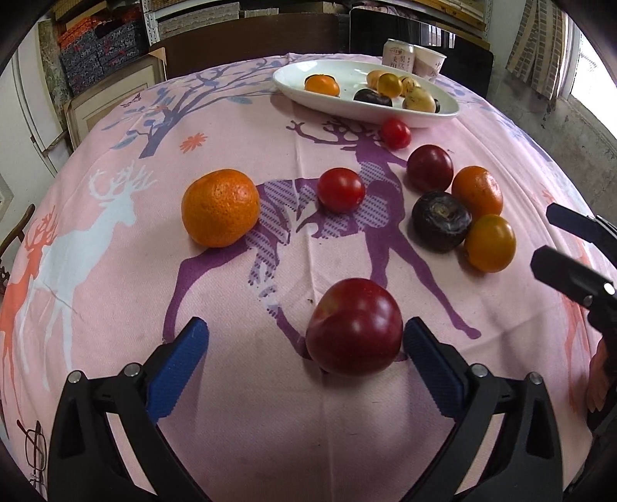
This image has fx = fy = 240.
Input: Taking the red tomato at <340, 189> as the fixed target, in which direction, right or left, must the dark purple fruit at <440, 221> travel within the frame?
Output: Left
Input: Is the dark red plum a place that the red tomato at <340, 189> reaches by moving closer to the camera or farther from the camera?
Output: Closer
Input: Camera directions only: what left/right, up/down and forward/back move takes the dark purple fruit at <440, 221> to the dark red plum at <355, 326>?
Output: Left: 6.4 cm, down: 4.4 cm and back: 4.7 cm
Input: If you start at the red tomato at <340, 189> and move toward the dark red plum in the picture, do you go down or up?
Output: Down
